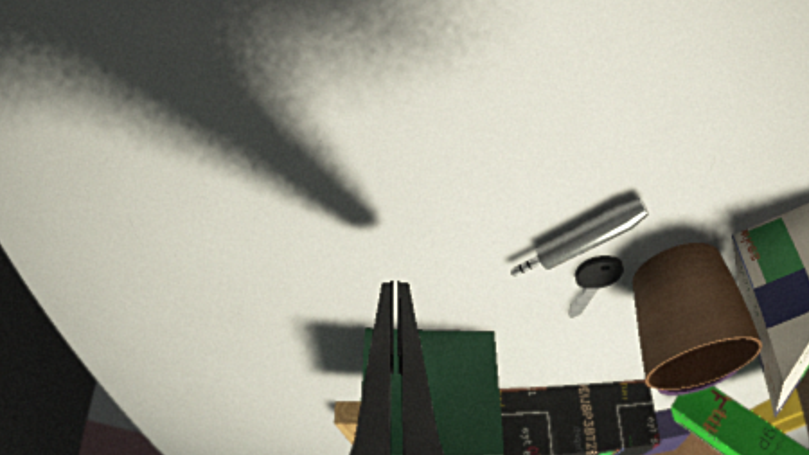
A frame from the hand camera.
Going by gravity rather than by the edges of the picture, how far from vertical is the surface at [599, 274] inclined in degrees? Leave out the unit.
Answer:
88
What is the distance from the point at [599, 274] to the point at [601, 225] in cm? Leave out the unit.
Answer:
3.7
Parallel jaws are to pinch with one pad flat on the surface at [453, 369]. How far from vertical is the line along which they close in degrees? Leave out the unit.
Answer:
90
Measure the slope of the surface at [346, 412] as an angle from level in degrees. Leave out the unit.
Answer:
90
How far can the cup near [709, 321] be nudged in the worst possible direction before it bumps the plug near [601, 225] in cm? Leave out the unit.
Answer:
3.3
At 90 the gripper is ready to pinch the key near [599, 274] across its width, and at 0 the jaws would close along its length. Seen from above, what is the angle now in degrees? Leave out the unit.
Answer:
88
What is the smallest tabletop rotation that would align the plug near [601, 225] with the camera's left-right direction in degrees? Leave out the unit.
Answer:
46
